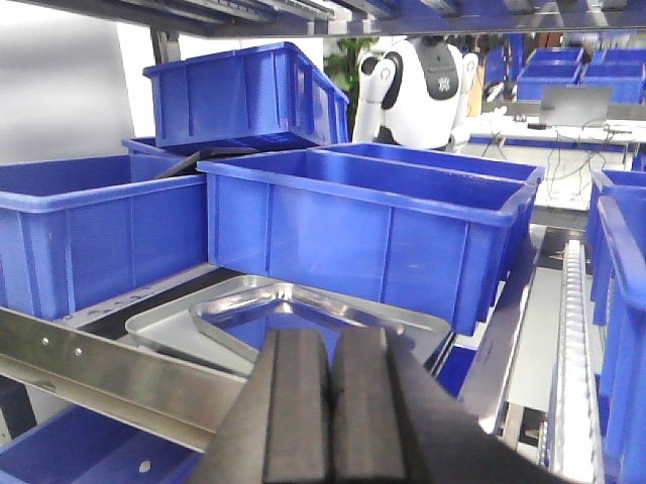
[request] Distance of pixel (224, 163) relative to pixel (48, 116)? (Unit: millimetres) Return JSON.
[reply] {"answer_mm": 474}
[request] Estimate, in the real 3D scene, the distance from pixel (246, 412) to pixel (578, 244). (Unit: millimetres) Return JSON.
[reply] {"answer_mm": 1010}
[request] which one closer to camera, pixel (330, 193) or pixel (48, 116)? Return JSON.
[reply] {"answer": "pixel (330, 193)"}
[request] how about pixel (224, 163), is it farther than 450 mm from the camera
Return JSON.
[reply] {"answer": true}
